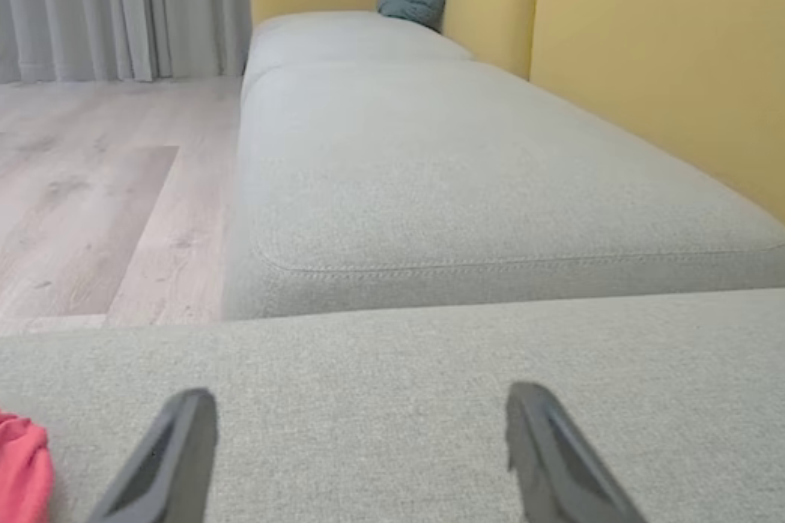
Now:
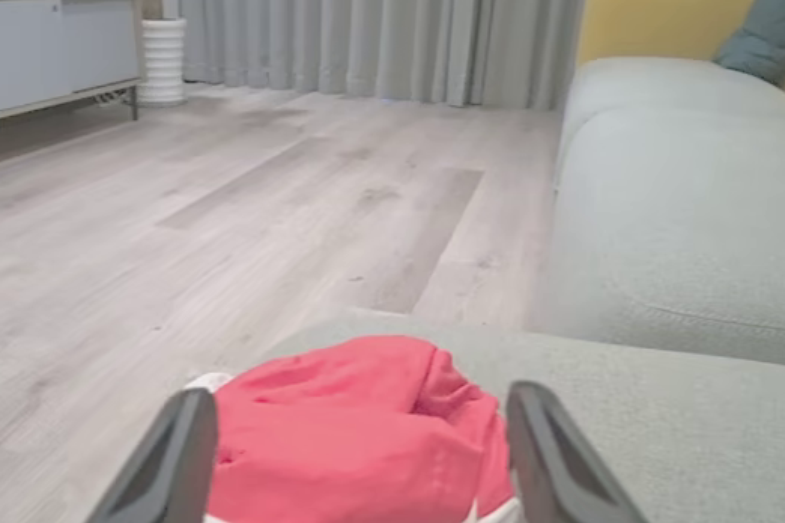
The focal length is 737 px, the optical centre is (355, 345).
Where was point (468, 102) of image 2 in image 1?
[157, 76]
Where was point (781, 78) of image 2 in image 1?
[436, 21]
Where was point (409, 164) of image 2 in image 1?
[98, 149]
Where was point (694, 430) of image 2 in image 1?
[287, 408]
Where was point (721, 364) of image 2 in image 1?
[333, 324]
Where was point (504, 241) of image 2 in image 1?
[203, 216]
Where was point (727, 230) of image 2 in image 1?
[364, 177]
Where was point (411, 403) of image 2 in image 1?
out of view
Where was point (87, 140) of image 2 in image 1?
out of view
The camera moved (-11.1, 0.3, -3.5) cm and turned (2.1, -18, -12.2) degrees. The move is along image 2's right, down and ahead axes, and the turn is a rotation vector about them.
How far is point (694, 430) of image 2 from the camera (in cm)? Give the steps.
Same point in image 1: (287, 408)
Lens distortion: small
With the camera's turn undone = (287, 408) rotated by (-2.1, 18, 12.2) degrees = (505, 446)
Shift in x = 505 - 694 = -189 px
Pixels from centre = 505 - 355 = 150 px
Depth = (focal length * move right - pixels from centre * move ahead) / shift = (737 * (-11.1) - 150 * (-3.5)) / (-189) = (-8180.7 - (-525)) / (-189) = -7655.7 / (-189) = 40.5 cm
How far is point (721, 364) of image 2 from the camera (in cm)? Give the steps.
Same point in image 1: (333, 324)
Lens distortion: small
With the camera's turn undone = (333, 324) rotated by (-2.1, 18, 12.2) degrees = (571, 372)
Shift in x = 571 - 721 = -150 px
Pixels from centre = 571 - 355 = 216 px
Depth = (focal length * move right - pixels from centre * move ahead) / shift = (737 * (-11.1) - 216 * (-3.5)) / (-150) = (-8180.7 - (-756)) / (-150) = -7424.7 / (-150) = 49.5 cm
